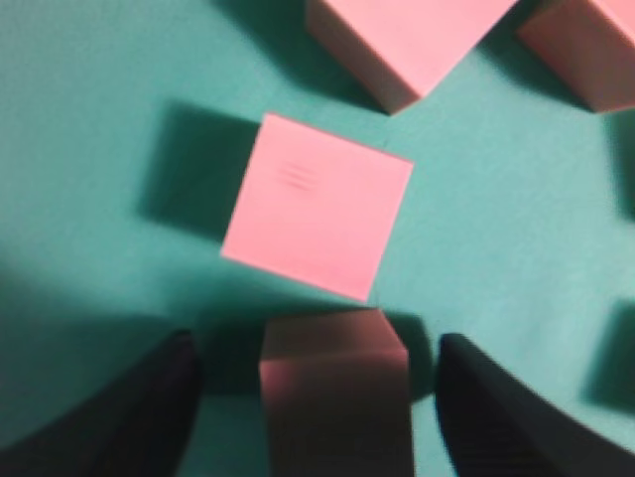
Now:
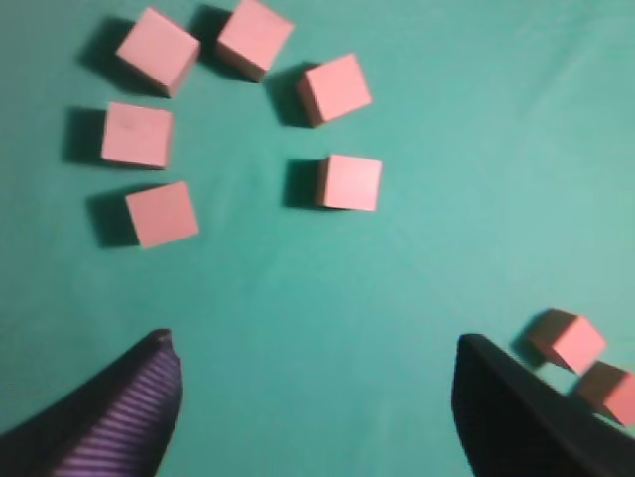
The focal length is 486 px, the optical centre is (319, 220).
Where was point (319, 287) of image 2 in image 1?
out of view
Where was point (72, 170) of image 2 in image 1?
[196, 258]
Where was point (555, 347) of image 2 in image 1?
out of view
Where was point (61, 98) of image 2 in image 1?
[208, 96]
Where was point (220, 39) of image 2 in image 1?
out of view
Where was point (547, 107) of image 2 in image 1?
out of view
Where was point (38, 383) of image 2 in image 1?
out of view
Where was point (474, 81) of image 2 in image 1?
out of view
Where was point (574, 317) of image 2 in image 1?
out of view
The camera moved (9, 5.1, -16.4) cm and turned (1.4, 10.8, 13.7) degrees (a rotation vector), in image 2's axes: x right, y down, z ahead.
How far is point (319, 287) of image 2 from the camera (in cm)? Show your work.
In image 1: out of view, so can't triangulate
Depth ≈ 32.1 cm
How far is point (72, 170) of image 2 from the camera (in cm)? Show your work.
In image 1: (196, 258)
Lens distortion: small
Corrected for the turn = (196, 258) rotated by (-1.4, -10.8, -13.7) degrees = (108, 314)
Disparity in y = 314 - 170 = 144 px
Pixels from centre = 314 - 220 = 94 px
Depth = (focal length × move down - pixels from centre × move ahead) / disparity = (486 × 5.1 - 94 × (-16.4)) / 144 = (2478.6 - (-1541.6)) / 144 = 4020.2 / 144 = 27.9 cm
